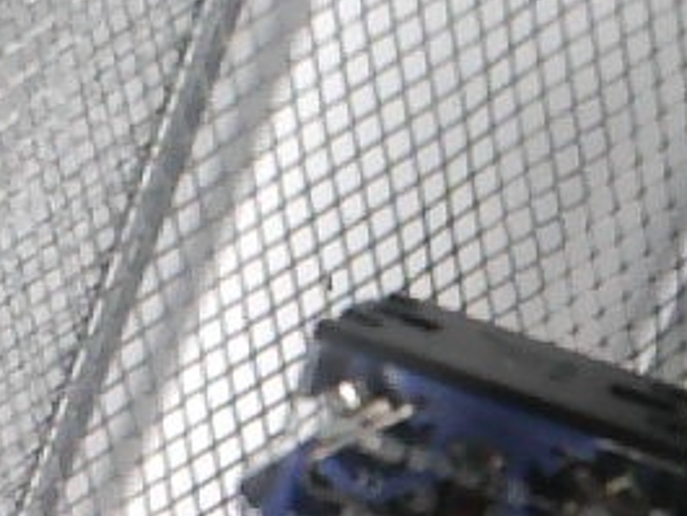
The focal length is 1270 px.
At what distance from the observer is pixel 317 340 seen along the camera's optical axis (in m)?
0.111

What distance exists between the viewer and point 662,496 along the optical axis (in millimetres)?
102

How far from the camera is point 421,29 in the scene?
0.239m

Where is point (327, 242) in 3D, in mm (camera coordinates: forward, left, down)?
(247, 3, -3)

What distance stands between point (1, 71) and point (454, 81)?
85 millimetres

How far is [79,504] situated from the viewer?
263 millimetres

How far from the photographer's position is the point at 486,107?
23.9cm

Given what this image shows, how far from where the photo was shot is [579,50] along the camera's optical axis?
23.6cm

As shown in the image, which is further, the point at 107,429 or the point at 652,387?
the point at 107,429

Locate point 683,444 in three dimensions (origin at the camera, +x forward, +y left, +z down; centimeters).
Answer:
(10.6, -2.9, 1.6)

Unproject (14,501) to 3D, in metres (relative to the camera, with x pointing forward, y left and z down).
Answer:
(0.264, 0.067, 0.050)

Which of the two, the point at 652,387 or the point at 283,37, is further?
the point at 283,37

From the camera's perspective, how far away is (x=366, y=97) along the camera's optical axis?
0.796 ft

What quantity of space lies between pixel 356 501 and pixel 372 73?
14.6cm

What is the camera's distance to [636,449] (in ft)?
0.336

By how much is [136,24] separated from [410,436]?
15.7 cm

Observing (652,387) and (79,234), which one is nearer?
(652,387)

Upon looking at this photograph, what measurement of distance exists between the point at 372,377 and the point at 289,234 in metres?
0.142

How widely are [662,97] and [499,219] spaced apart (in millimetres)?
38

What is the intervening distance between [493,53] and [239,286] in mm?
67

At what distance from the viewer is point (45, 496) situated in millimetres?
263
